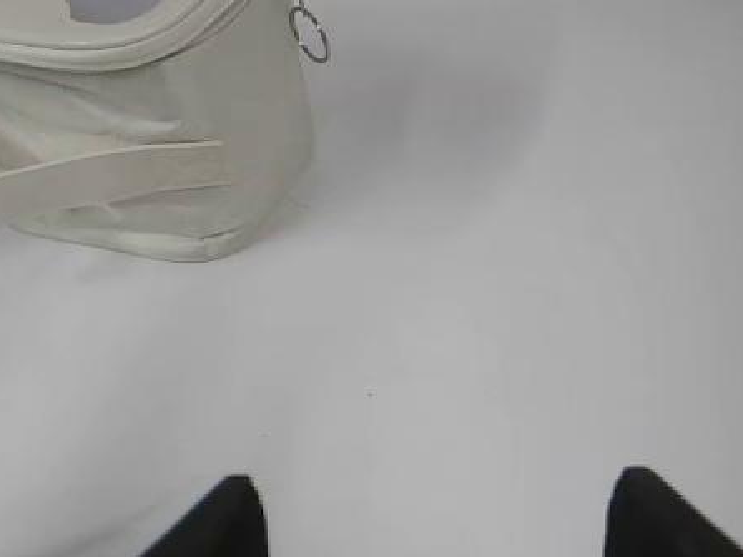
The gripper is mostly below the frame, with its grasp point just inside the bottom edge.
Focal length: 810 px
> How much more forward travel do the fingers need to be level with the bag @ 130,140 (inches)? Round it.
12
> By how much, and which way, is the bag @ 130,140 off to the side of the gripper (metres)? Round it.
left 0.14
